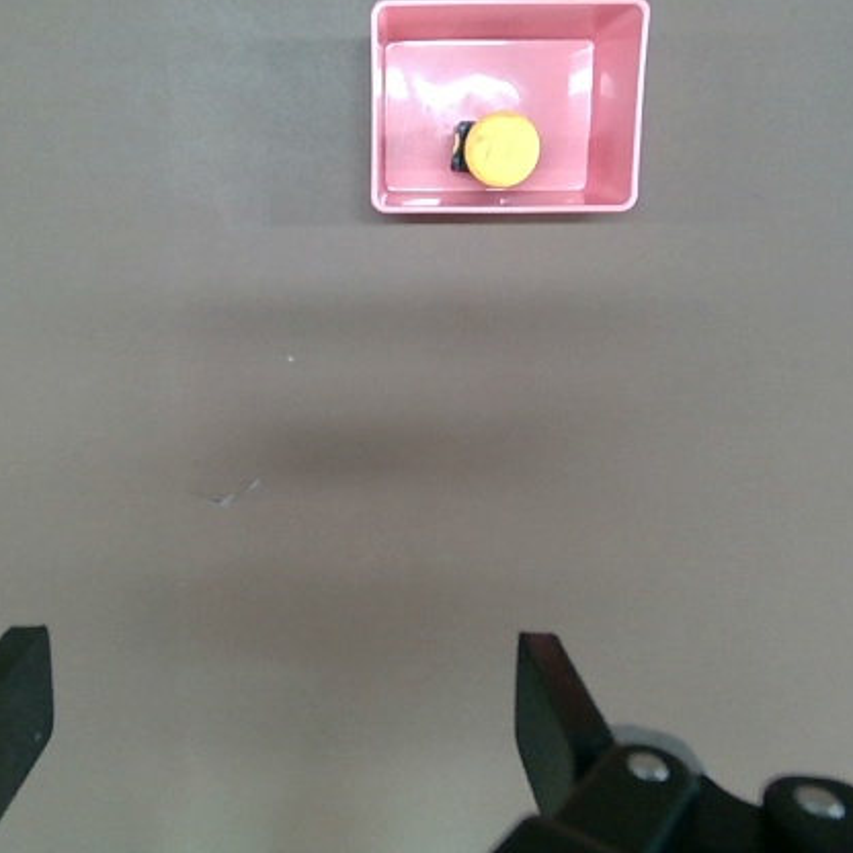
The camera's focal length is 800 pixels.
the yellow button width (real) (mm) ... 39
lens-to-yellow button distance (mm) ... 411
